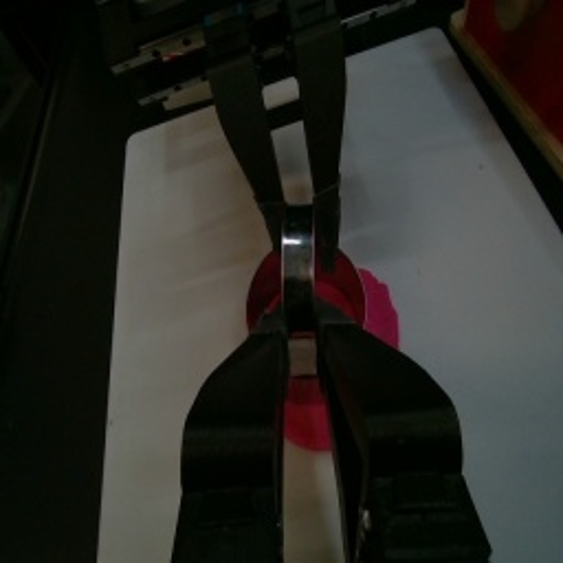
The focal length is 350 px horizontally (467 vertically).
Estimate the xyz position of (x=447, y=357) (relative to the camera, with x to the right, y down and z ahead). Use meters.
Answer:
(0.092, 0.032, 0.190)

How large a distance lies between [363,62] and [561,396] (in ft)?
0.744

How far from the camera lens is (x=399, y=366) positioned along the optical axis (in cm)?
8.9

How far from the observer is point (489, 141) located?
0.237 m

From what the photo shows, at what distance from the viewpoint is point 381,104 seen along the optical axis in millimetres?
266

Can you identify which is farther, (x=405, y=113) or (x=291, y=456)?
(x=405, y=113)

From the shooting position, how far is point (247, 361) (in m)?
0.096

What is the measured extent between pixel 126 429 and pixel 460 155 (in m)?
0.257

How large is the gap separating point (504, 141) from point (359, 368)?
0.710 feet

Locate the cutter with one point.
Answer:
[300, 243]

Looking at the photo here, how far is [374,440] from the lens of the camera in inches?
2.79

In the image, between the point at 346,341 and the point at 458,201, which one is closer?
the point at 346,341

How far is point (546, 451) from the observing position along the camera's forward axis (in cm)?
16.7

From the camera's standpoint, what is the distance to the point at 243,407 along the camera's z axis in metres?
0.077

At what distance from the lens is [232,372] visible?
0.090 m

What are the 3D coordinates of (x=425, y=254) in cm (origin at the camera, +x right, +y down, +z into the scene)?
(9.0, -1.3, 21.3)

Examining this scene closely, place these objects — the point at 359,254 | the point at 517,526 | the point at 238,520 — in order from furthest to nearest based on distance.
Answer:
the point at 359,254 > the point at 517,526 > the point at 238,520

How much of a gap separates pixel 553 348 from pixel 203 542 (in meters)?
0.199
